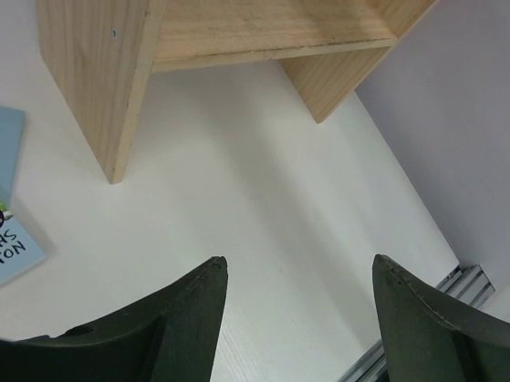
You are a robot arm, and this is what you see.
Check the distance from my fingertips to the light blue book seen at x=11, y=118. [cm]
44.0 centimetres
